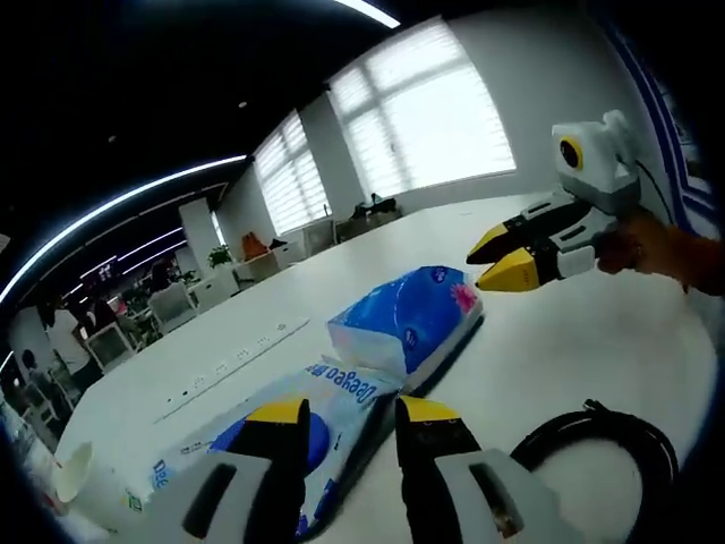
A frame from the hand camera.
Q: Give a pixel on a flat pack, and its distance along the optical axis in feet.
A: (x=351, y=396), 0.5 ft
